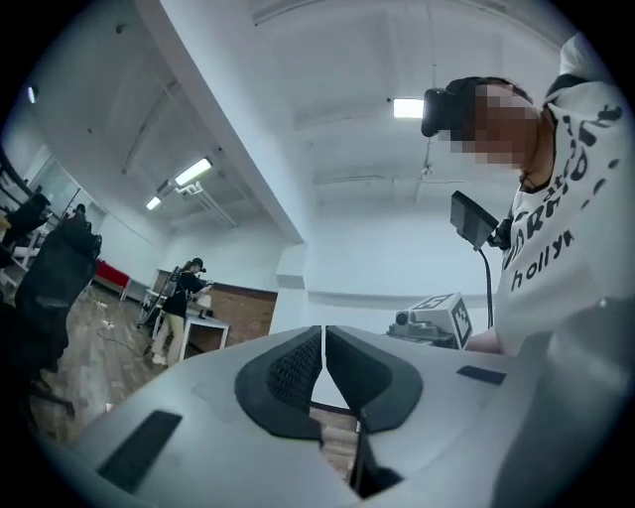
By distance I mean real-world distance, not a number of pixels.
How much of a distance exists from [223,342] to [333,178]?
3248 millimetres

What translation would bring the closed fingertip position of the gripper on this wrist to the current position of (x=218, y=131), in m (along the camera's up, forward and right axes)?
(0.994, 0.725, -0.799)

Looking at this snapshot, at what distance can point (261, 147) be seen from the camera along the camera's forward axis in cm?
115.5

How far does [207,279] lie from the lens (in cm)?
265.4

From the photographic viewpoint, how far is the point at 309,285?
6.457 feet

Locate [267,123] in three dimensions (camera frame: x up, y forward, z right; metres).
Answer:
(1.295, 1.177, -0.537)

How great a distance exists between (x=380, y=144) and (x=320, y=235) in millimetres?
1571

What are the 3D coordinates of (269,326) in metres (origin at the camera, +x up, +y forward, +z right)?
(-1.080, 2.006, -0.758)

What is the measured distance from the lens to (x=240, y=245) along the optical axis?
9.222 feet

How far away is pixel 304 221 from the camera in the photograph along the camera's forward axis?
6.831 feet

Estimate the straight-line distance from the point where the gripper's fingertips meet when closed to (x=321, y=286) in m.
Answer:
1.847

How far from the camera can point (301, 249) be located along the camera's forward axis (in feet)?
6.778

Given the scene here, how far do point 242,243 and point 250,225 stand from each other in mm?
446

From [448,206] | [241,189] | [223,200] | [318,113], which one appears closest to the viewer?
[318,113]

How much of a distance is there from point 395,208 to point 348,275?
4.348ft

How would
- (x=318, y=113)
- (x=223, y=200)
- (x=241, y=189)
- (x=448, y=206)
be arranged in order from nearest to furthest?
(x=318, y=113) → (x=448, y=206) → (x=241, y=189) → (x=223, y=200)

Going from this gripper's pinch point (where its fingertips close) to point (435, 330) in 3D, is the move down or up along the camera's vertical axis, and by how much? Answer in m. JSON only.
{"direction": "down", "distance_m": 0.041}

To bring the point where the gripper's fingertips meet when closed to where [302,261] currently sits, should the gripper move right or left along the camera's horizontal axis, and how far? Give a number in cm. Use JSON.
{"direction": "left", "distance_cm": 26.1}

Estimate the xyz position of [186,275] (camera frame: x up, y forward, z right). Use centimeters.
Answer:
(-29.7, 160.1, -180.5)

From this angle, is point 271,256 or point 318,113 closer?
point 318,113

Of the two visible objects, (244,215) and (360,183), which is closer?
(360,183)

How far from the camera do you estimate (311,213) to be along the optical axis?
2323 mm

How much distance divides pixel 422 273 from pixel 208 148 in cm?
369.2

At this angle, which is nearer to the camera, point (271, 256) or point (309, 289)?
point (309, 289)

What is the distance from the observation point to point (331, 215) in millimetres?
2456

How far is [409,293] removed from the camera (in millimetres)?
1591

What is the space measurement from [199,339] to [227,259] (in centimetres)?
166.4
